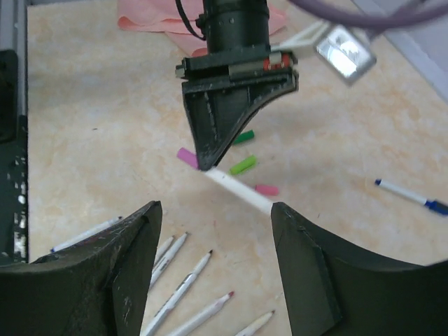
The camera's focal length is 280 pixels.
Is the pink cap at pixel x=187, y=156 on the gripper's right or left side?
left

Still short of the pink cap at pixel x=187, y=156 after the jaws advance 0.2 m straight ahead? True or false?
false

